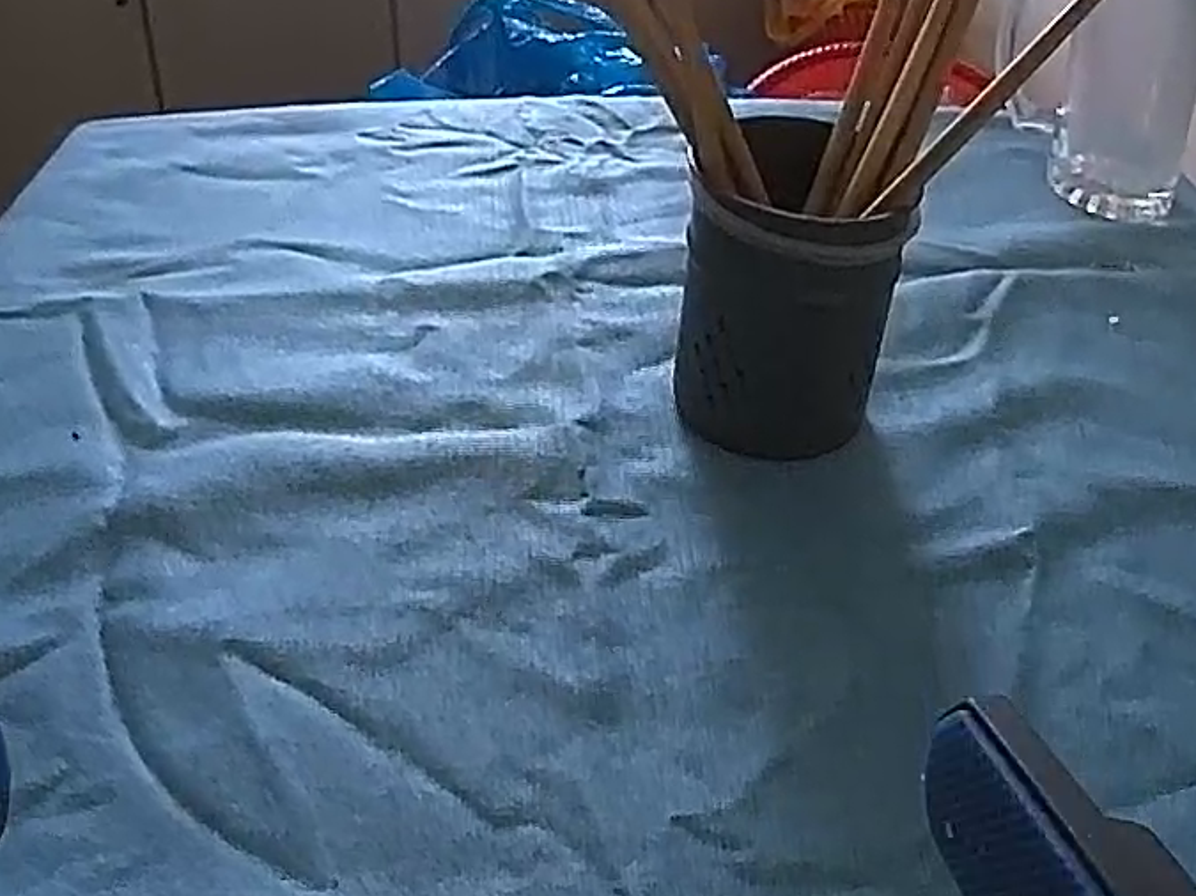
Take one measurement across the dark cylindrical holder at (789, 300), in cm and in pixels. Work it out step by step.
Actual size ≈ 7.2 cm
Opposite edges: (688, 262), (889, 315)
Apparent size = √((889 - 688)² + (315 - 262)²) = 208 px
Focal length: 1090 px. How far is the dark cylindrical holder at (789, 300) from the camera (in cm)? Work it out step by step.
Distance from the camera = focal length × actual size / apparent size = 1090 × 7.2 / 208 = 37.7 cm
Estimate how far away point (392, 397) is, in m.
0.42
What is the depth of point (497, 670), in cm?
31.6
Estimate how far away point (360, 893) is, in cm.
25.7
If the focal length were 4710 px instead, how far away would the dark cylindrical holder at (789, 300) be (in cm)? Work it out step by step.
Distance from the camera = focal length × actual size / apparent size = 4710 × 7.2 / 208 = 163.0 cm
